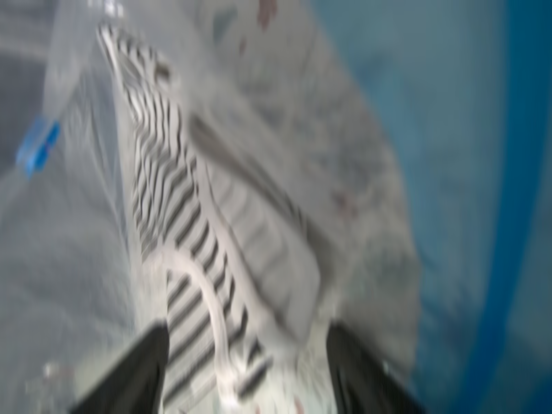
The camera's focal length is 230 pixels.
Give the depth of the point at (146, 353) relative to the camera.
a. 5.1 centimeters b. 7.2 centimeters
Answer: b
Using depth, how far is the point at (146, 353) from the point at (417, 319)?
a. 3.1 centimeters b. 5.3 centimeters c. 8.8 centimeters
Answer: c
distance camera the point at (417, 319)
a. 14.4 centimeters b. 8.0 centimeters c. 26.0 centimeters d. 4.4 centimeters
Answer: b
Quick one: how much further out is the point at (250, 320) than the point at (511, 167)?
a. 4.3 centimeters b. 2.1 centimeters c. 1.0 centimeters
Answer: a
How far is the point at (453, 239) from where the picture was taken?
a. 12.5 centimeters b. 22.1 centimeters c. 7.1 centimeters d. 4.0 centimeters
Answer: c
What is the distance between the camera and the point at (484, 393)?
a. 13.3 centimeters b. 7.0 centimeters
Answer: b
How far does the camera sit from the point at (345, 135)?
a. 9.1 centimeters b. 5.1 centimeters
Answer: a
